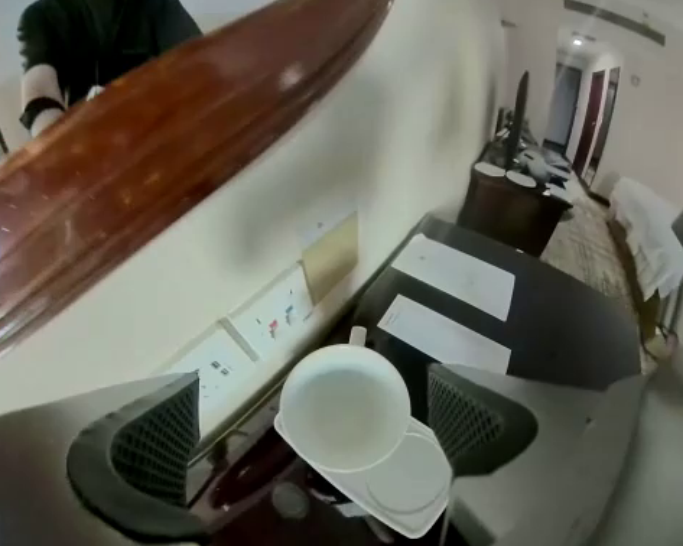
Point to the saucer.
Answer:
(413, 486)

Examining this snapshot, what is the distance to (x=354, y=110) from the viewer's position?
18.5 cm

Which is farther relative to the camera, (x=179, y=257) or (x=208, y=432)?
(x=208, y=432)

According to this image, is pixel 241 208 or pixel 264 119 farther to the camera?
pixel 241 208

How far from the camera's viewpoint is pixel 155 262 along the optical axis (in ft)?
0.346

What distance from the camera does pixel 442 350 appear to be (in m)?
0.290

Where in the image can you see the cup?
(341, 396)

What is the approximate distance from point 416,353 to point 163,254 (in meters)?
0.307

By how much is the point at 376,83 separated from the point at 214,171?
209 millimetres

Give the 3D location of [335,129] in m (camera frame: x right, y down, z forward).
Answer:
(-0.003, -0.132, 0.178)

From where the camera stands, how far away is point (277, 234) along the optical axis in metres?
0.180

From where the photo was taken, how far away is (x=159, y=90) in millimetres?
55

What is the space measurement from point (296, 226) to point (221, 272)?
0.079 meters

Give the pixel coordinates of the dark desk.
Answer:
(552,331)

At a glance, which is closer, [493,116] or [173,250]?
[173,250]

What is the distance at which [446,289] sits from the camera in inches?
14.12

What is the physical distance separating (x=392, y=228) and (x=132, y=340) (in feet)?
1.256

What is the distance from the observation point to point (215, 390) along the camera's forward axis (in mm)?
190

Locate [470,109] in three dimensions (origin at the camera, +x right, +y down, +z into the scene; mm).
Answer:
(428, -517, 555)

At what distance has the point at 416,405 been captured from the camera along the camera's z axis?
9.65 inches
